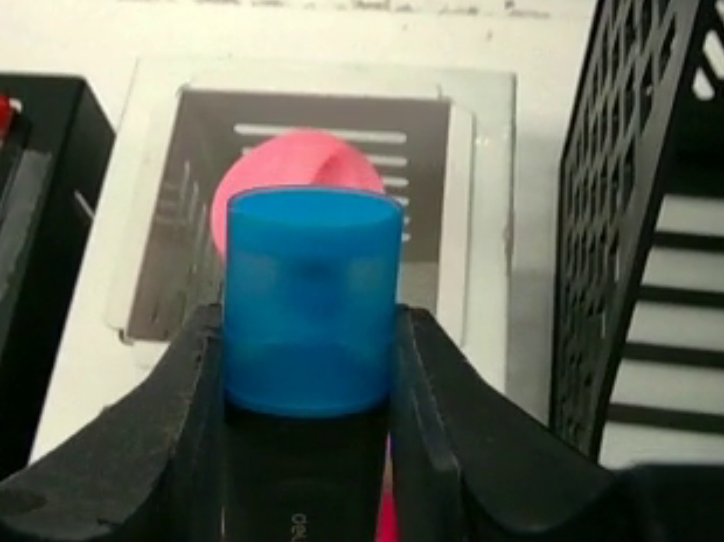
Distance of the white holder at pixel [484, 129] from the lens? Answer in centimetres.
about 23.7 centimetres

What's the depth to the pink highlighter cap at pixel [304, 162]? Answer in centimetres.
about 20.3 centimetres

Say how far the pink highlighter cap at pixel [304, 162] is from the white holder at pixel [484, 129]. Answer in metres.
about 0.057 metres

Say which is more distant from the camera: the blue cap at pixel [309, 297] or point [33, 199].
point [33, 199]

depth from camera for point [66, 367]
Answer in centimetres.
about 21.5 centimetres

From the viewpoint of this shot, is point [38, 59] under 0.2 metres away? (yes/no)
no

